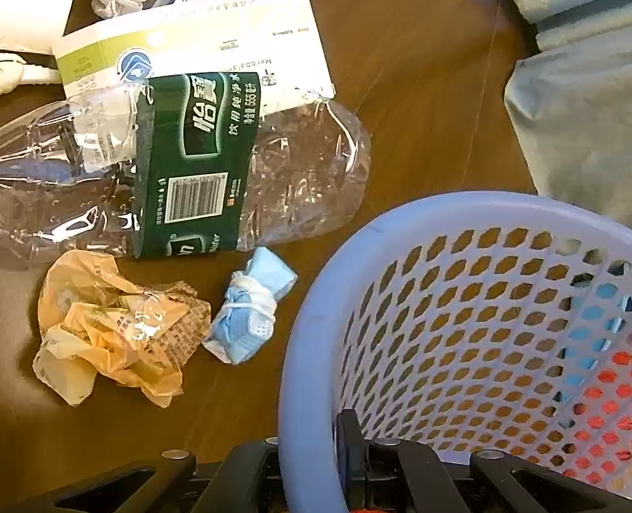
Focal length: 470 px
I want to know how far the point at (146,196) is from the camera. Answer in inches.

Around 8.0 inches.

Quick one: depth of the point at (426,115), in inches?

Somewhere near 17.0 inches.

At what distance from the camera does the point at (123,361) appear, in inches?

Maybe 7.9 inches.

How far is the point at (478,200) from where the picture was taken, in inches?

The camera is 5.9 inches from the point at (478,200).

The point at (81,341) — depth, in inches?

Somewhere near 7.5 inches.

